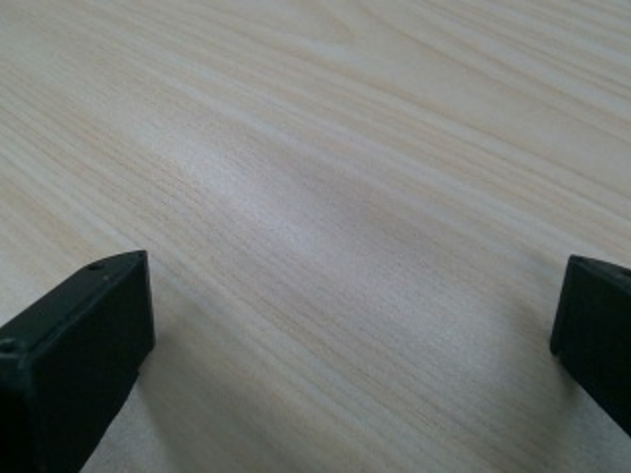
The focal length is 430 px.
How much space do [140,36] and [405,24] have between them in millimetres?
91

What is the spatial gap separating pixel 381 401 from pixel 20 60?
0.508ft

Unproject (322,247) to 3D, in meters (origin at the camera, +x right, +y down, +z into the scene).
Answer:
(0.002, 0.003, 0.111)

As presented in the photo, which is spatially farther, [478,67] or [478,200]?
[478,67]

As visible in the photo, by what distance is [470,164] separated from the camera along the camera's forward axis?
0.12 meters

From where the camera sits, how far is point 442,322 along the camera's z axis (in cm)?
10.3

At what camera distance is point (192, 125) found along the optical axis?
0.421ft

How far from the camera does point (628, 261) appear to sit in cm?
11.1

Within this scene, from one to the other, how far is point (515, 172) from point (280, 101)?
72mm

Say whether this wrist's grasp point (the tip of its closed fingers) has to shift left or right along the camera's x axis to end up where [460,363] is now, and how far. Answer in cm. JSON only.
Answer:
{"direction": "right", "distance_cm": 2.6}

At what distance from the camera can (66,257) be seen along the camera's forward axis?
109 mm

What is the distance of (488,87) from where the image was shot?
5.37 inches

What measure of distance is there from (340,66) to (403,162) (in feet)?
0.14

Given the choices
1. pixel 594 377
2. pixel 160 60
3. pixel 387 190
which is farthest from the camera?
pixel 160 60

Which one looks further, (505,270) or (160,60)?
(160,60)

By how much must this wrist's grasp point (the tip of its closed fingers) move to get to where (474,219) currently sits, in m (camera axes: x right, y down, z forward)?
(0.035, -0.013, 0.003)

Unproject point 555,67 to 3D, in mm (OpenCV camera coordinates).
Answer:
(78, -55, 141)

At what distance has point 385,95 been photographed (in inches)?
5.28

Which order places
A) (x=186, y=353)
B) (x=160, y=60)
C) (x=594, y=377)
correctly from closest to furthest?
1. (x=594, y=377)
2. (x=186, y=353)
3. (x=160, y=60)

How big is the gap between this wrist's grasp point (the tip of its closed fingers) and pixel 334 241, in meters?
0.008

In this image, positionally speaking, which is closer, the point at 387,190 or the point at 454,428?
the point at 454,428

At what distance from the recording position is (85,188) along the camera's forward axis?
0.12 metres

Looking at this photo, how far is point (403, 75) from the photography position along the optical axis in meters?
0.14

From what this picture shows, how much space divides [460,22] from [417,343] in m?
0.12

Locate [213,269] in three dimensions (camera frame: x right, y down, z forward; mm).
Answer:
(-26, 8, 108)

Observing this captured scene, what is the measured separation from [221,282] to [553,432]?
8.2 cm

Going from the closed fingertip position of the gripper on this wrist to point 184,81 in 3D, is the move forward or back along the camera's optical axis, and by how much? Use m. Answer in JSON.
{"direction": "forward", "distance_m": 0.024}
